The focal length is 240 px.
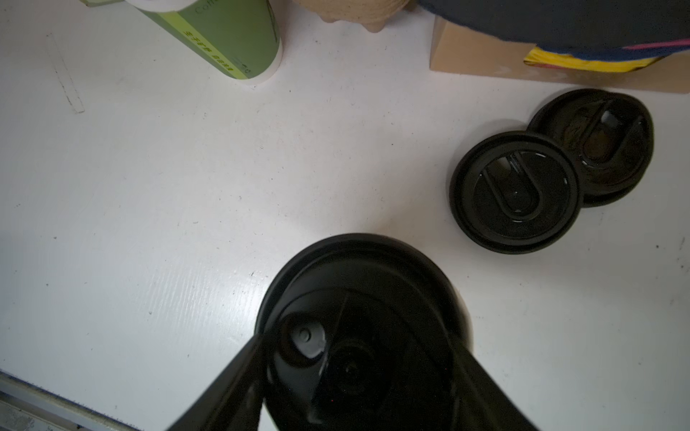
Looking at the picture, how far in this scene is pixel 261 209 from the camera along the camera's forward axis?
223mm

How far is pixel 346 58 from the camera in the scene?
221 millimetres

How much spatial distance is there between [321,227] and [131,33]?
266 mm

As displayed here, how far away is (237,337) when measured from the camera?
22.0 centimetres

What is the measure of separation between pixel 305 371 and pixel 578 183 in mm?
209

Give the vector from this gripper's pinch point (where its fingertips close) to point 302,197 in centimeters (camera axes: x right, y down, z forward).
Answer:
(-4.5, -6.0, 12.5)

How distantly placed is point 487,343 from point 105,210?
1.218ft

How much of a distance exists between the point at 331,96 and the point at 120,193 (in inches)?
8.85

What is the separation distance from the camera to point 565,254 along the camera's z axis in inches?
7.78

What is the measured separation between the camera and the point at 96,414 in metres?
0.230

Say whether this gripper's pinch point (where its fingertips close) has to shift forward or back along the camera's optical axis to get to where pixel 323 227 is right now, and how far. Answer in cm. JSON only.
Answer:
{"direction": "forward", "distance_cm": 12.2}

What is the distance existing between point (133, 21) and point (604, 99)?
16.65 inches

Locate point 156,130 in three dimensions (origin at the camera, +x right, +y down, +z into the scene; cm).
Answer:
(-19.3, -7.2, 23.5)

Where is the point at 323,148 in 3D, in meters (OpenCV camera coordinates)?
(-0.027, -0.051, 0.219)

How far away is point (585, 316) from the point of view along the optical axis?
0.195 metres

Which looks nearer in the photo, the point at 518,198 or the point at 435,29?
the point at 518,198

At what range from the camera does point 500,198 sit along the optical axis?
0.583 ft

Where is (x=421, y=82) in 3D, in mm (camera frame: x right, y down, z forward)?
(60, -105, 214)

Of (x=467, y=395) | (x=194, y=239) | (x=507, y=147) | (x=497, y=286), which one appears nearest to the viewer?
(x=467, y=395)

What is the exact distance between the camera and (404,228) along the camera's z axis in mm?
210

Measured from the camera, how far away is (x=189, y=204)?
0.229 m

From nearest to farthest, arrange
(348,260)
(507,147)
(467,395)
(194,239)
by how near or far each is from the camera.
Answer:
(467,395) → (348,260) → (507,147) → (194,239)

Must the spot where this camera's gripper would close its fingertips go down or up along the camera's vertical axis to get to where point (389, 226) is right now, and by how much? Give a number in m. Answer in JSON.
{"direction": "up", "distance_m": 0.037}

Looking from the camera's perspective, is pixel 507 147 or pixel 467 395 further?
pixel 507 147

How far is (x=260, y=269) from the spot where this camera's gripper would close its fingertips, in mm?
152

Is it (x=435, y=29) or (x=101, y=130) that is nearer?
(x=435, y=29)

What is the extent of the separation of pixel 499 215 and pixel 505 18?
0.119 metres
